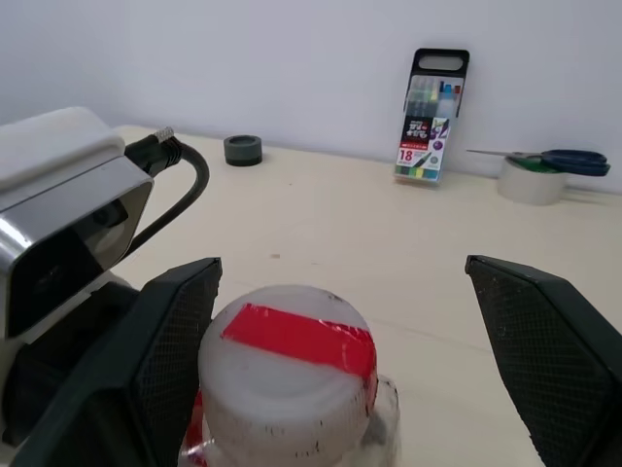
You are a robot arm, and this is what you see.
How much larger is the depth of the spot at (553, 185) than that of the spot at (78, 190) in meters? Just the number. 0.439
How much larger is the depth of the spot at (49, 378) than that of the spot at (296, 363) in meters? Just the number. 0.030
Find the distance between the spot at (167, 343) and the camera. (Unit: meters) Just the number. 0.068
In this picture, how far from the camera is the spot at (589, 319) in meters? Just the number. 0.067
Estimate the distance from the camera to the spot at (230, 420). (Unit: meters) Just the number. 0.072
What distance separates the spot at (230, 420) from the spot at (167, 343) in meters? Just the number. 0.019
